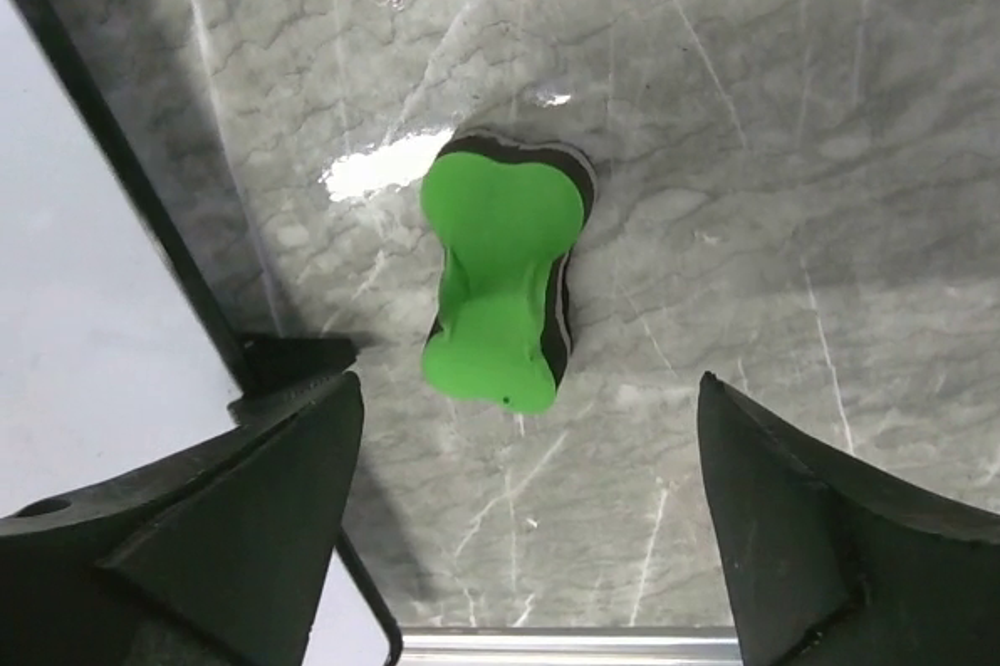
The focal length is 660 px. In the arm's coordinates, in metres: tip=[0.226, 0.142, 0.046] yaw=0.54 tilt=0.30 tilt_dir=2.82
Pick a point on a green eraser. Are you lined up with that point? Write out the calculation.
Green eraser: at (500, 292)
Where the gripper would land: (544, 345)
Gap right in the picture ≈ -0.010 m
Gap up in the picture ≈ 0.015 m
Picture right, in the arm's axes = (cos(yaw), sin(yaw)) = (cos(0.54), sin(0.54)) = (0.858, 0.514)
Picture up, in the arm's axes = (-sin(yaw), cos(yaw)) = (-0.514, 0.858)
Move = gap right · picture right + gap up · picture up = -0.010 · (0.858, 0.514) + 0.015 · (-0.514, 0.858) = (-0.016, 0.008) m
Goal = tip + move = (0.226, 0.142) + (-0.016, 0.008) = (0.210, 0.150) m
Length of the move = √((-0.016)² + 0.008²) = 0.018 m
Lined up (within 0.02 m)? 0.018 < 0.02, so yes
